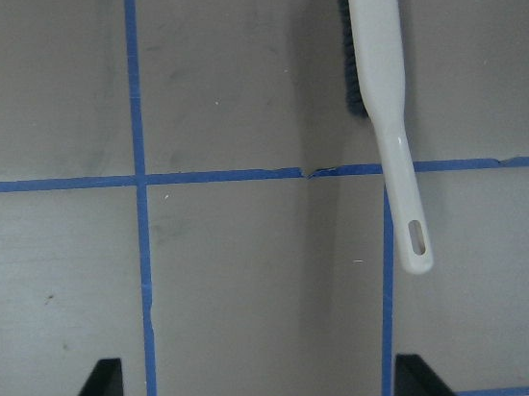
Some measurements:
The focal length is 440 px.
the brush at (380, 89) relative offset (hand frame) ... Right 11.7 cm, up 13.4 cm and forward 21.9 cm
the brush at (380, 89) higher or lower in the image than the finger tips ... Higher
